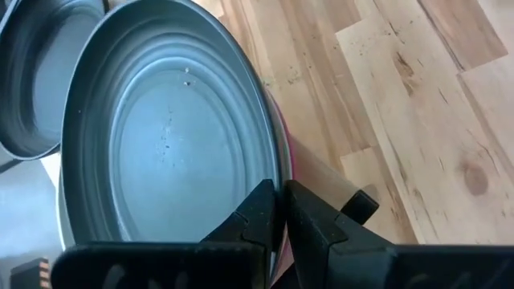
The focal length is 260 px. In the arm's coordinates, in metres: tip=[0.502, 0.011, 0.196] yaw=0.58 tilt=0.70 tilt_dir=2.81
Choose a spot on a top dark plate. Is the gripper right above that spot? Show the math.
Top dark plate: pixel (168, 137)
Where the gripper would land: (352, 193)
Gap right in the picture ≈ -0.078 m
Gap up in the picture ≈ 0.033 m
Picture right, in the arm's axes = (cos(yaw), sin(yaw)) = (cos(0.58), sin(0.58)) = (0.836, 0.548)
Picture up, in the arm's axes = (-sin(yaw), cos(yaw)) = (-0.548, 0.836)
Move = gap right × picture right + gap up × picture up = -0.078 × (0.836, 0.548) + 0.033 × (-0.548, 0.836) = (-0.083, -0.015) m
New position = tip + move = (0.502, 0.011) + (-0.083, -0.015) = (0.419, -0.004) m
Length of the move = √((-0.083)² + (-0.015)²) = 0.084 m
Lined up (within 0.02 m)? 0.084 ≥ 0.02, so no
